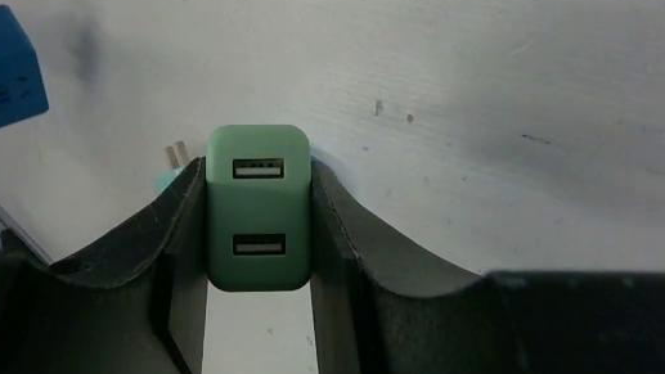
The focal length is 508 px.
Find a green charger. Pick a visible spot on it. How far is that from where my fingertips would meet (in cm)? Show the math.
Where the fingertips would meet: at (260, 172), depth ~ 14.9 cm
Green charger: at (258, 182), depth ~ 12.0 cm
Forward = object depth - fingertip depth = 12.0 - 14.9 = -2.9 cm
Right of the fingertips ~ 0.0 cm
Down from the fingertips ~ -0.1 cm
Total distance = sqrt(forward**2 + right**2 + down**2) = sqrt((-2.9)**2 + 0.0**2 + (-0.1)**2) = 2.9 cm
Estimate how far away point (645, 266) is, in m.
0.160
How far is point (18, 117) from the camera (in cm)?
34.4
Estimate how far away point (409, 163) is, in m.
0.213
